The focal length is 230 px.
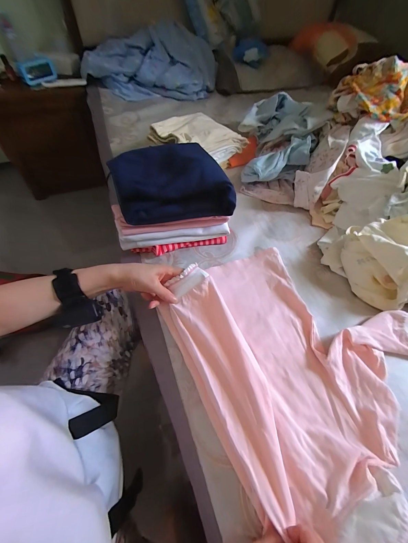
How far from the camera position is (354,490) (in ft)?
0.947

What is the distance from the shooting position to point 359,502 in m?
0.279

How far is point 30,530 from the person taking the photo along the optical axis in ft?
0.606

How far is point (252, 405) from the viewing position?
12.92 inches

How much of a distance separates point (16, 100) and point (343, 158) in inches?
51.03

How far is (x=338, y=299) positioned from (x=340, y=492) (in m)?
0.314

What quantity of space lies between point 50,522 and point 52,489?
0.023 meters

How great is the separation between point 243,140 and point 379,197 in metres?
0.392

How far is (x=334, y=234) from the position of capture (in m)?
0.566

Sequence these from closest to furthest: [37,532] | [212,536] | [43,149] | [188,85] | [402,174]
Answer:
[37,532] < [212,536] < [402,174] < [188,85] < [43,149]

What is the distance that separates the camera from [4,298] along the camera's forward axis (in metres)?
0.336

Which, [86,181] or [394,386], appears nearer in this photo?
[394,386]

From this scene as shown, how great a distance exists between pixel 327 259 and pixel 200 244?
0.950 feet

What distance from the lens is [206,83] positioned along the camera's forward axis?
1.062m

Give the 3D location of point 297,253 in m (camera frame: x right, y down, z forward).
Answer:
(0.223, -0.044, 0.546)

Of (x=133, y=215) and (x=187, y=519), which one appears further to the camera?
(x=187, y=519)

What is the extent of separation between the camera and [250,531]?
28.5 centimetres

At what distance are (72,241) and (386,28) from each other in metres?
2.104

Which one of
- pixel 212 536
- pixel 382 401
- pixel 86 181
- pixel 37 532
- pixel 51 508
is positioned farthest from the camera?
pixel 86 181

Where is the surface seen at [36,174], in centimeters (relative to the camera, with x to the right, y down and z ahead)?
(-93.6, -54.0, 127.3)

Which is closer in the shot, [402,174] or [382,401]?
[382,401]

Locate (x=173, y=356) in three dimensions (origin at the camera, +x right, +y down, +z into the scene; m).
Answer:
(-0.054, 0.152, 0.407)

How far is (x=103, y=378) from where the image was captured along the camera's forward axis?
1.521ft
